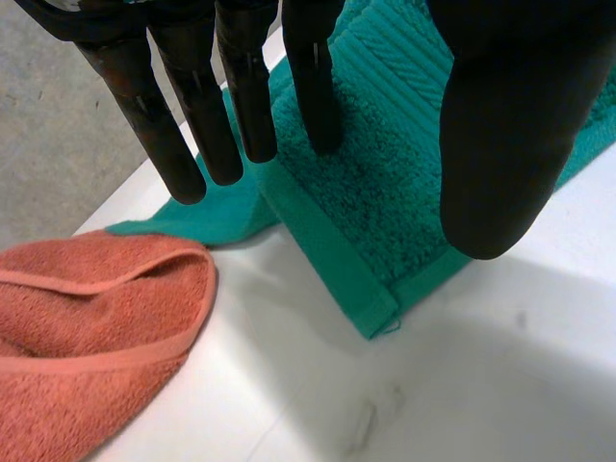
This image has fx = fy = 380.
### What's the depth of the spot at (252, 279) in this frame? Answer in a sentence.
The image puts the spot at (252, 279) at a depth of 0.192 meters.

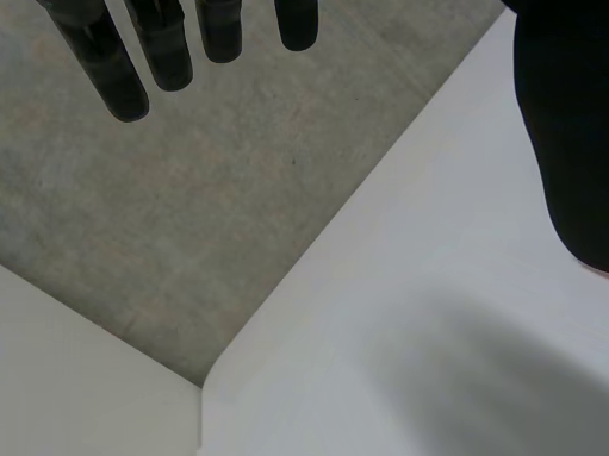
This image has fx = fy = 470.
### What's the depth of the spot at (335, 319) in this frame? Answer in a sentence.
The image puts the spot at (335, 319) at a depth of 0.491 meters.

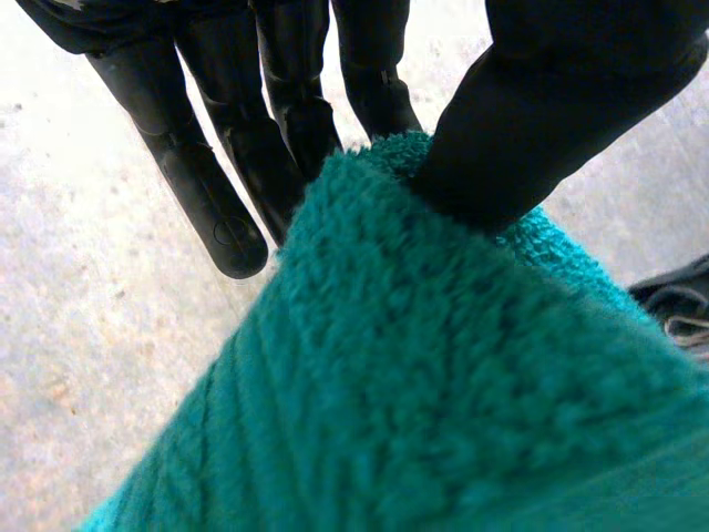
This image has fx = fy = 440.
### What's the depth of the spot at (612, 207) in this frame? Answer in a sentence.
The image puts the spot at (612, 207) at a depth of 0.982 meters.

